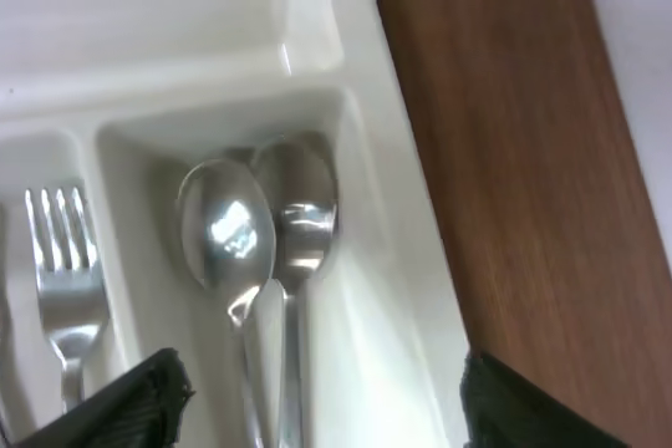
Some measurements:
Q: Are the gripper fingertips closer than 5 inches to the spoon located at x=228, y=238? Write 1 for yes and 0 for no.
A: 1
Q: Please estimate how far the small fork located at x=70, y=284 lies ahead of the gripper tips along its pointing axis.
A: 2.7 inches
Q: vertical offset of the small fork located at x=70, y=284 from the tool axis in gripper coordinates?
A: 0.9 inches down
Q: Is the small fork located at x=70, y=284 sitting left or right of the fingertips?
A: left
